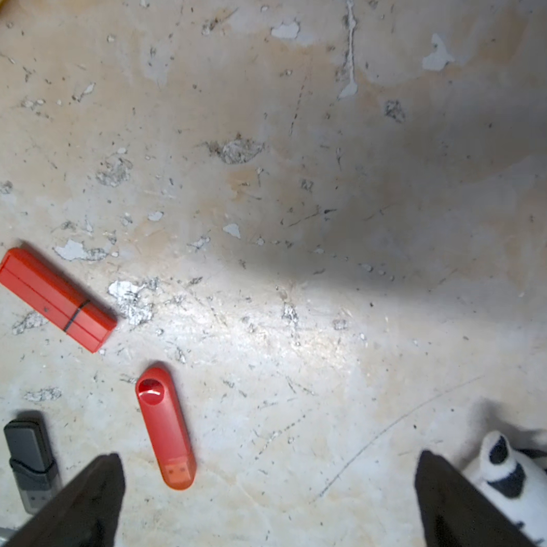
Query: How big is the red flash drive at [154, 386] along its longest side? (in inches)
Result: 2.6
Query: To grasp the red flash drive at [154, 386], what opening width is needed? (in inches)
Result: 0.7
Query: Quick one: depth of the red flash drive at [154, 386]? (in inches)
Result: 6.7
